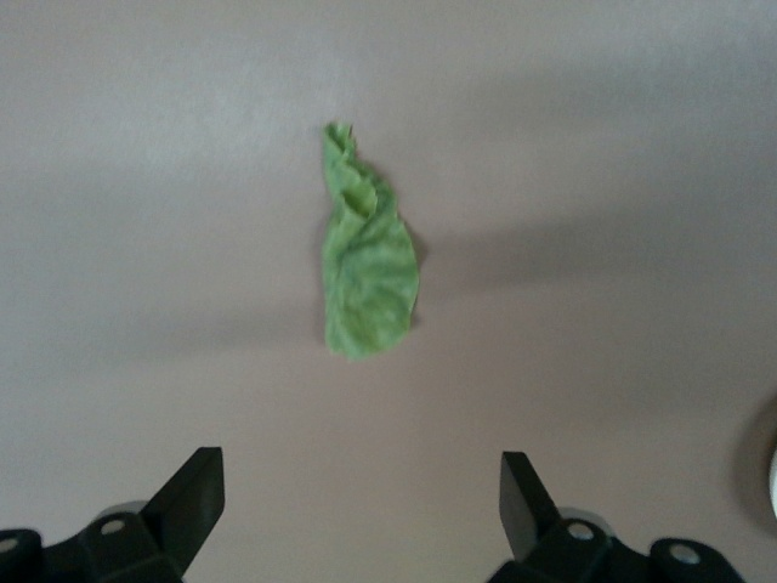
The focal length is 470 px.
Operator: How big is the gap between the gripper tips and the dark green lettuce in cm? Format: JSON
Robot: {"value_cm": 17.5}
